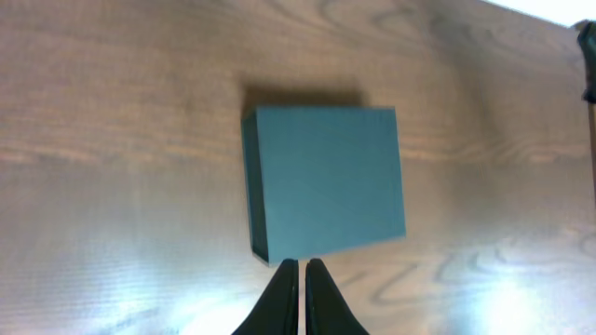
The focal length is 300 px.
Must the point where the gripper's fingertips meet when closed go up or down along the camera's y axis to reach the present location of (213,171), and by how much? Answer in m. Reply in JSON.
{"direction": "up", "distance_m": 0.029}

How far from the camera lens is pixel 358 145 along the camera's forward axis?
0.40 meters

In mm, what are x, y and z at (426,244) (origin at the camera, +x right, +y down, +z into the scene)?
(227, 138, 544)

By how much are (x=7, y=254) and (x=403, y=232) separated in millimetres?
463

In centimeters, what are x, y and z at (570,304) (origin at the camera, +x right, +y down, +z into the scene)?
(63.9, 32.5, 71.1)

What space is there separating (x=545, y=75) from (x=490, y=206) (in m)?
0.38

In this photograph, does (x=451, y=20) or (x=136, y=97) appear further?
(x=451, y=20)

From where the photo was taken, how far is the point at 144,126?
1.215 ft

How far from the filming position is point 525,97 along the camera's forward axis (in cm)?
68.6

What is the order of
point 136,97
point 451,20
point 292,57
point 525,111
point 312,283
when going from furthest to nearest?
point 525,111 > point 451,20 > point 292,57 > point 136,97 > point 312,283

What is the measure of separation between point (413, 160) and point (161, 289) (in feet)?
1.44

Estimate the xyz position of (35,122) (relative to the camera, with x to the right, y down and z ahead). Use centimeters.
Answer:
(-29.0, -5.0, 32.7)

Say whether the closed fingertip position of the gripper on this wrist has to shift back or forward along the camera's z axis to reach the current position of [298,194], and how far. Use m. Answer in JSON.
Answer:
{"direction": "forward", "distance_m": 0.263}

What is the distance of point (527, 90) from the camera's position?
2.264ft

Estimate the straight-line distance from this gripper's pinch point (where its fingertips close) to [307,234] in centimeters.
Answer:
27.0

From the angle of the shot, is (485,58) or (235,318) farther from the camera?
(485,58)

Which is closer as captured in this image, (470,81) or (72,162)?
(72,162)

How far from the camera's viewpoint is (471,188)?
0.60 metres

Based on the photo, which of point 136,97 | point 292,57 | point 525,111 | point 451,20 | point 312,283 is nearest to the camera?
point 312,283

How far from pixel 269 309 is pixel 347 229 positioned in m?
0.33

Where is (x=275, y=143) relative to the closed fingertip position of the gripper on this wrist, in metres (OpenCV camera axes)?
(-0.029, -0.062, 0.256)

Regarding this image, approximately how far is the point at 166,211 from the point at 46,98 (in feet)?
0.59

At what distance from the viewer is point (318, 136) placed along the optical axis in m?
0.37

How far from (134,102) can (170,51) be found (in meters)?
0.08

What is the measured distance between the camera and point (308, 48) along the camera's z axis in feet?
1.53

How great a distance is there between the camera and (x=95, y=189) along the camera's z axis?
0.35 metres

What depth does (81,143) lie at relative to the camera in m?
0.34
